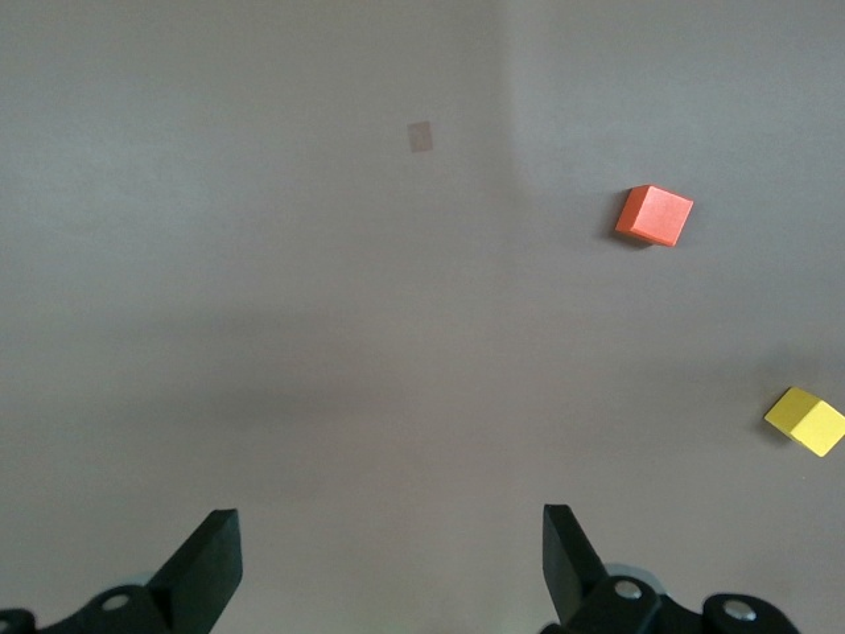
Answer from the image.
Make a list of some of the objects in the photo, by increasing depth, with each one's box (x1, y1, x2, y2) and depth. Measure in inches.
red cube: [615, 185, 693, 247]; 20.3 in
yellow cube: [764, 387, 845, 457]; 22.1 in

